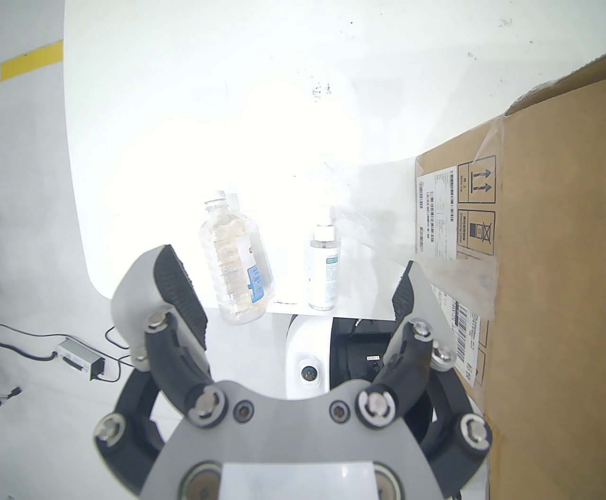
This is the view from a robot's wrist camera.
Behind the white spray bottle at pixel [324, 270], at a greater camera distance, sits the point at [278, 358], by seventy-eight centimetres.
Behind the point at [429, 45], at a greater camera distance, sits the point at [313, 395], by forty-three centimetres.
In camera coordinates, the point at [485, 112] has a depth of twenty-seven centimetres.
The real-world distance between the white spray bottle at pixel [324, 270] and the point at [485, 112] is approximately twenty-nine centimetres.
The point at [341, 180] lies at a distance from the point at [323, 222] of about six centimetres.
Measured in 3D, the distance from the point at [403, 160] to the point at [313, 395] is sixty-nine centimetres.
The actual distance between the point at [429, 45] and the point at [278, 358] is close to one hundred fifteen centimetres.
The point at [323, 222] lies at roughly thirty-one centimetres from the camera.
